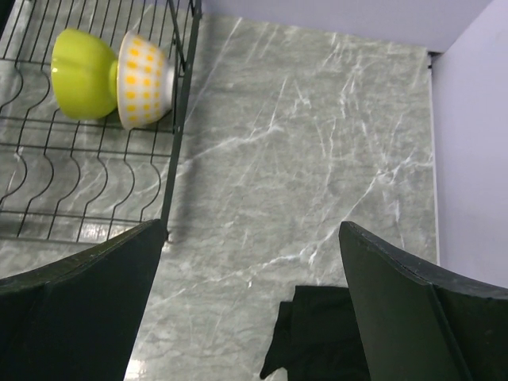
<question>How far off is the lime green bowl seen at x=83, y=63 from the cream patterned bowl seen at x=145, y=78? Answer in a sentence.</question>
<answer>My estimate is 7.4 cm.</answer>
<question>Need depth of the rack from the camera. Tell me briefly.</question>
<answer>Somewhere near 42.5 cm.</answer>
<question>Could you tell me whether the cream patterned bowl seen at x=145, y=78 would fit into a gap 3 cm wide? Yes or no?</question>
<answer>no</answer>
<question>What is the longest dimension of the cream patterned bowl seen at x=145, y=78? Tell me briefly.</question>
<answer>Somewhere around 10.1 cm.</answer>
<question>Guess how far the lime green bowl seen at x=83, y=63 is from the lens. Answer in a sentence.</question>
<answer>The lime green bowl seen at x=83, y=63 sits about 35.5 cm away.</answer>
